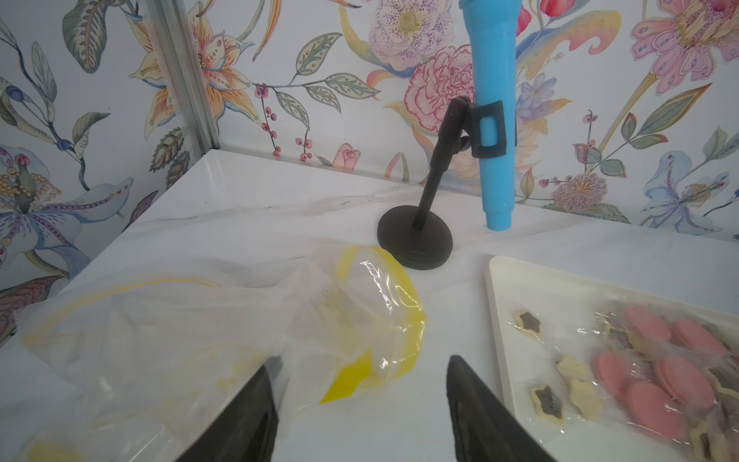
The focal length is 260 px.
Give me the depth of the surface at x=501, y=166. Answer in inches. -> 9.8 inches
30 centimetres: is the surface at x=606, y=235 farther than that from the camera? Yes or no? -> yes
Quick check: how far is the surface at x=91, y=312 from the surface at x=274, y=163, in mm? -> 303 millimetres
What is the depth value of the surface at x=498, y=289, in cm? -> 32.9 centimetres
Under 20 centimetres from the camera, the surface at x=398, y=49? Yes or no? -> no
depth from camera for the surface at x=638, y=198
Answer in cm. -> 48.7 centimetres
